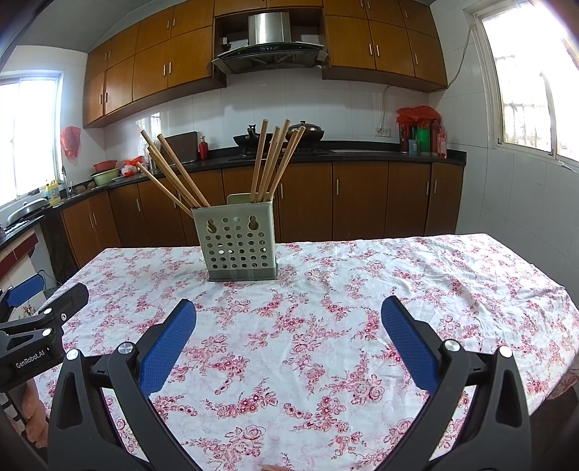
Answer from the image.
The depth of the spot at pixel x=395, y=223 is 154.1 cm.
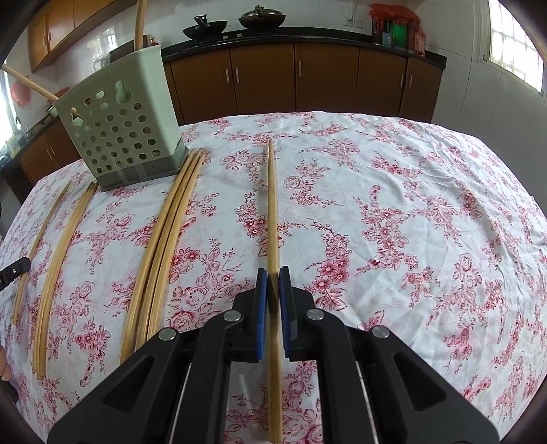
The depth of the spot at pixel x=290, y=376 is 8.8 cm.
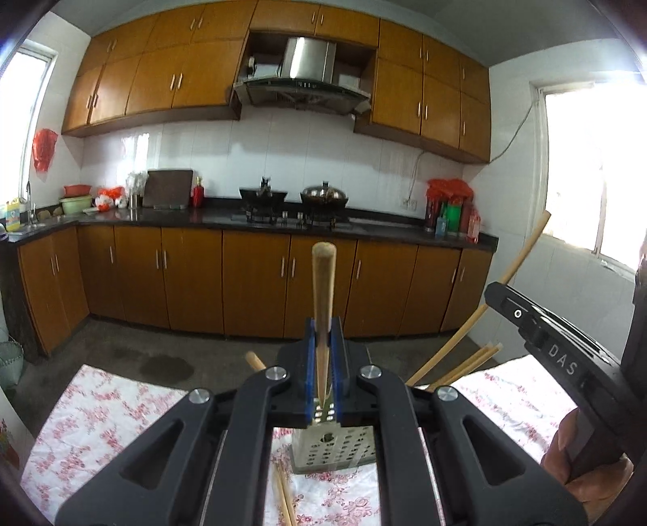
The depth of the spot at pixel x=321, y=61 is 122.5 cm.
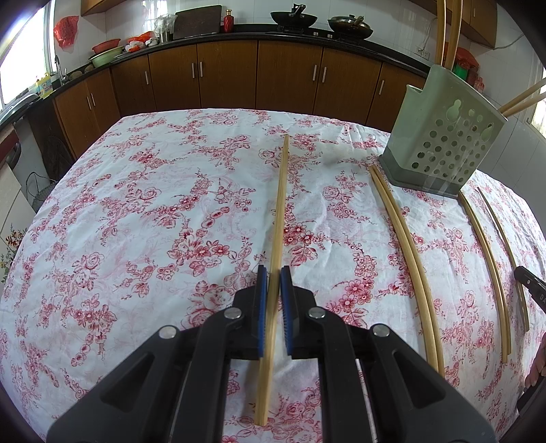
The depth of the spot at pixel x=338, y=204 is 17.1 cm.
